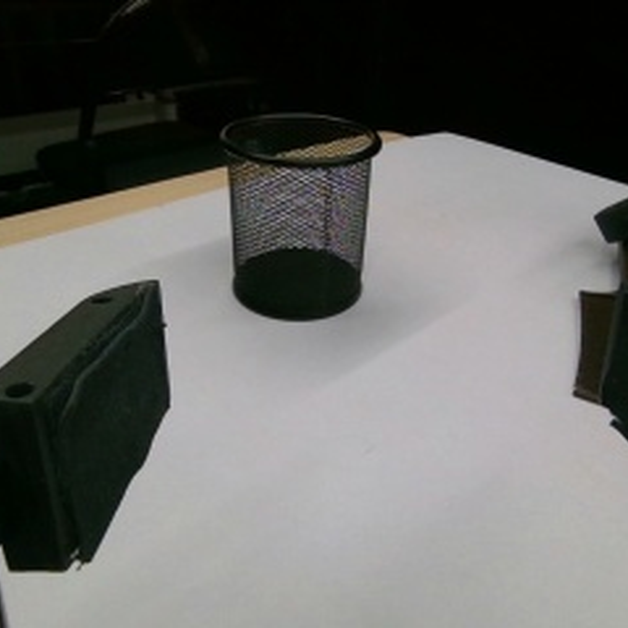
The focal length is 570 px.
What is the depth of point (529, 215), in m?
0.50
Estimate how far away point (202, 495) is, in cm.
23.1
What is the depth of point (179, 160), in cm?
118.8
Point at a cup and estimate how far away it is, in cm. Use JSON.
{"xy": [286, 265], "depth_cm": 32.0}
